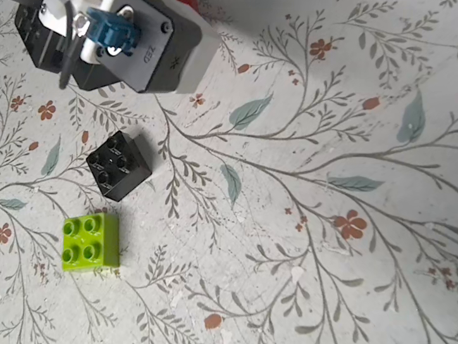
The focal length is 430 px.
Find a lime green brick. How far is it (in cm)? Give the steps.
Location: (92, 232)
Edges: (63, 242), (118, 241)
Size in the image = sqrt((118 - 63)^2 + (242 - 241)^2) = 55 px
Real size ≈ 3.7 cm
Distance = focal length * real size / size in the image = 430 * 3.7 / 55 = 28.9 cm
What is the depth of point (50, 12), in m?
0.226
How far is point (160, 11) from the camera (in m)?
0.187
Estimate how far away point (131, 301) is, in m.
0.273
